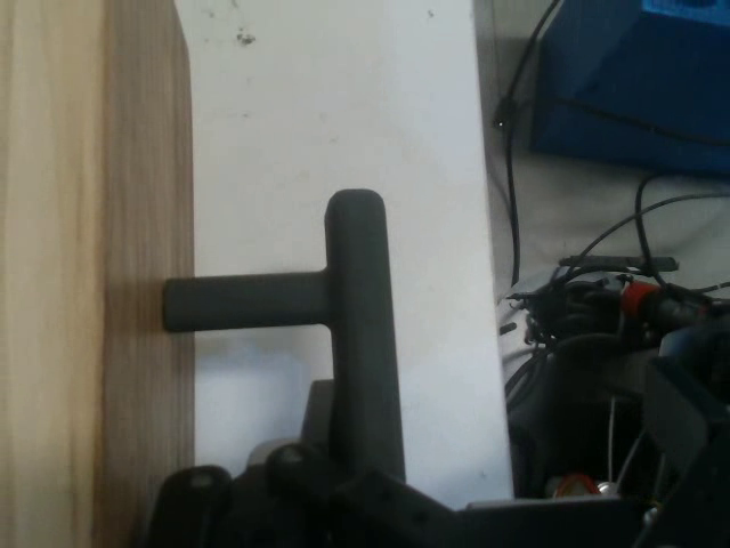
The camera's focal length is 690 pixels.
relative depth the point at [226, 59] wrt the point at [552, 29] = -59.6 cm
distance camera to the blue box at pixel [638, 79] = 69.6 cm
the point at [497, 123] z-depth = 86.2 cm
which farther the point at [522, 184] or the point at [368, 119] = the point at [522, 184]
